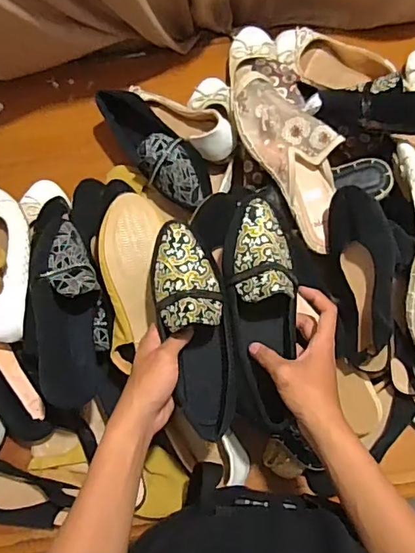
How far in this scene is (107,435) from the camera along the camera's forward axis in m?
0.479

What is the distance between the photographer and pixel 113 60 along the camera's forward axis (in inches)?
34.39

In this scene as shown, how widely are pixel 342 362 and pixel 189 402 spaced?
0.228 meters

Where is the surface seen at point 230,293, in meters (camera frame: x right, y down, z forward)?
(0.025, 0.020, 0.551)

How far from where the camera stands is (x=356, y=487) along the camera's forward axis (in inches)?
17.80

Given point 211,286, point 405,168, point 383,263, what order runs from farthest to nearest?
point 405,168, point 383,263, point 211,286

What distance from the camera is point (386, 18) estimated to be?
0.828 metres

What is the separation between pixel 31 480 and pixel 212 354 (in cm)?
33.9

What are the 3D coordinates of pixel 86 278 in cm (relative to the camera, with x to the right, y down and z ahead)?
(-15.1, 0.2, 62.1)

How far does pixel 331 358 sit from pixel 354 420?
0.181m

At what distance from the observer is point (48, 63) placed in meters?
0.801

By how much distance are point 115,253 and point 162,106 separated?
0.315 meters

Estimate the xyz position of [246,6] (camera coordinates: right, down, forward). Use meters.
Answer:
(0.066, -0.455, 0.860)

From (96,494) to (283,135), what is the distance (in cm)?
49.2

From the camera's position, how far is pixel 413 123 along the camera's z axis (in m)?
0.657

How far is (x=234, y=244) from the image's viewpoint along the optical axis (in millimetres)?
558

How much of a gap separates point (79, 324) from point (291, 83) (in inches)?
18.69

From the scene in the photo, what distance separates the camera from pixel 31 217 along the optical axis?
0.735 m

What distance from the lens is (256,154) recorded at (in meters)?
0.679

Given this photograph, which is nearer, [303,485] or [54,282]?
[54,282]

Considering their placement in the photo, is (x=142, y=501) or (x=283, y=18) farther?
(x=283, y=18)

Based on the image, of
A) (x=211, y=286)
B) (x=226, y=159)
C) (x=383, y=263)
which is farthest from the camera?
(x=226, y=159)

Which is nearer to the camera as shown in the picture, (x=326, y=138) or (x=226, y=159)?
(x=326, y=138)
